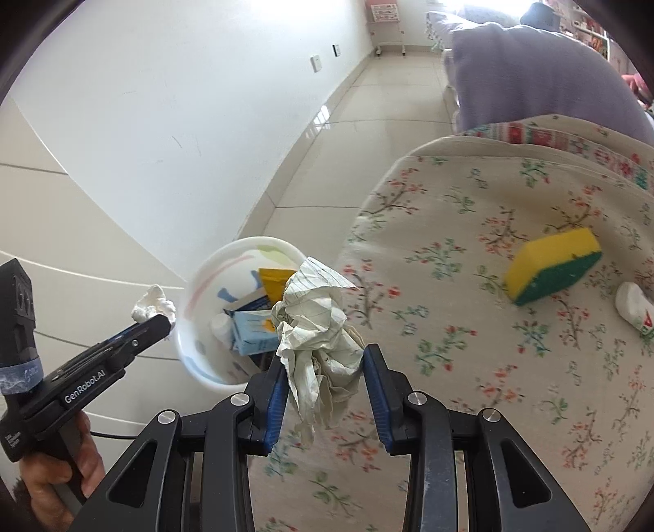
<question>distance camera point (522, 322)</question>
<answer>165 millimeters from the camera.</answer>
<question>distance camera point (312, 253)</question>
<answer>668 millimeters from the camera.</answer>
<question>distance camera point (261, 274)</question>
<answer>329 millimeters from the camera.</answer>
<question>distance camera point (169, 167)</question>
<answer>410 millimeters from the camera.</answer>
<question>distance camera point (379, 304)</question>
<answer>206 millimeters from the camera.</answer>
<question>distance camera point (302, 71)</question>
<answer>766 millimeters from the camera.</answer>
